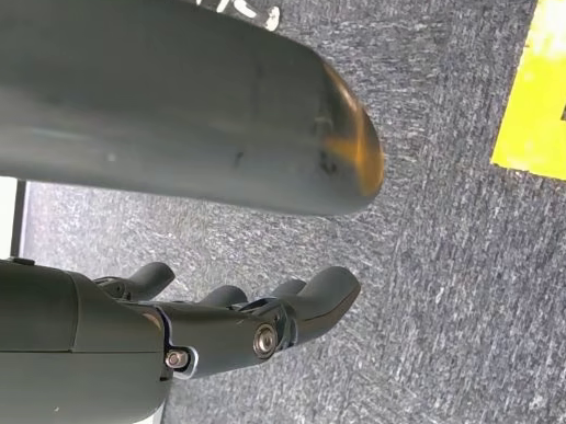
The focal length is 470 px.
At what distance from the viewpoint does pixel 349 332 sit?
1.842 feet

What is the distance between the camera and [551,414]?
0.41 metres

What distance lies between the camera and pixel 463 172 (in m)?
0.46

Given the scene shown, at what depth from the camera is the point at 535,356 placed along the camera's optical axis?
41.7 cm

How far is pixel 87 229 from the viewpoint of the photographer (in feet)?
3.94

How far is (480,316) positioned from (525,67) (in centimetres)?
21.6

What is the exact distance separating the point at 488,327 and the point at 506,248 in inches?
2.86

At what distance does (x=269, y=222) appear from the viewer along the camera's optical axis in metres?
0.67

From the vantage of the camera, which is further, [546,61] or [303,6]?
[303,6]

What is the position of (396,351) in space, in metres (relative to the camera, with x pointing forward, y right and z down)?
(0.514, 0.117, 0.146)

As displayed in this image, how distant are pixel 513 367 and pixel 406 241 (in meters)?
0.15

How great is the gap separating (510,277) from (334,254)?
0.655ft

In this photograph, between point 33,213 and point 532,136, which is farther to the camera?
point 33,213

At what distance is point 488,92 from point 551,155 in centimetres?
7.7

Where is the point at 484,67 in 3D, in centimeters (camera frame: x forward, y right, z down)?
(44.7, 17.5, -12.8)

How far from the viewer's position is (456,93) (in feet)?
1.53

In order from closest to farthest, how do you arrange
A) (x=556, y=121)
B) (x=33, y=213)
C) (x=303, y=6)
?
1. (x=556, y=121)
2. (x=303, y=6)
3. (x=33, y=213)

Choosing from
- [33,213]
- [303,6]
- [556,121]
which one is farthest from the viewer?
[33,213]

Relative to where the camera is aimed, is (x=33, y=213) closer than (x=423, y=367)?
No

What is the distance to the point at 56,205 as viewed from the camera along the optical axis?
4.600ft

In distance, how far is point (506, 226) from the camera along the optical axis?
0.43 meters

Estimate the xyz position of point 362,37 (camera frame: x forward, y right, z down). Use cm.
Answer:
(54.8, 8.6, -19.5)

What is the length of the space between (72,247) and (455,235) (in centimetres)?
111.2
